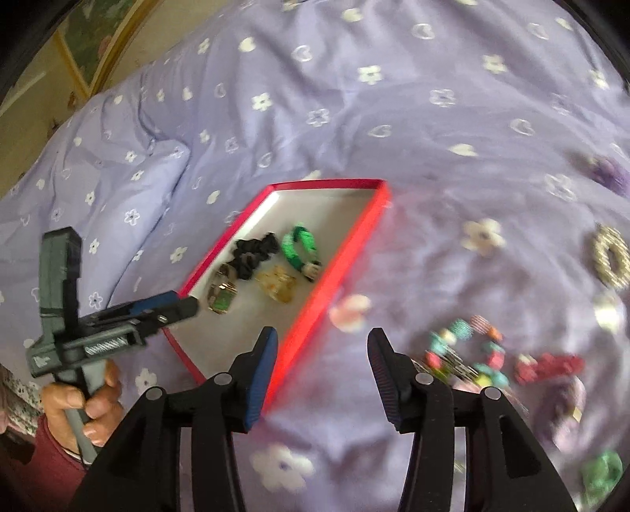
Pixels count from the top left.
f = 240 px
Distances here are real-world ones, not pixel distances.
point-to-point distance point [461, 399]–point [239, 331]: 0.228 m
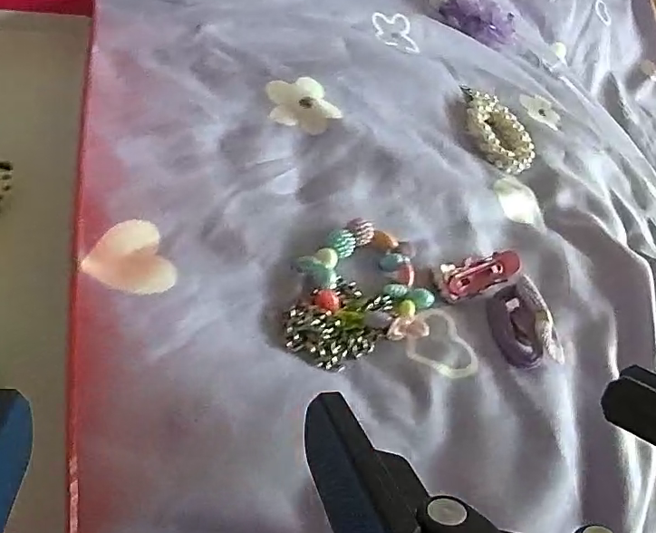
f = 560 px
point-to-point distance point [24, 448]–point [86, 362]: 0.083 m
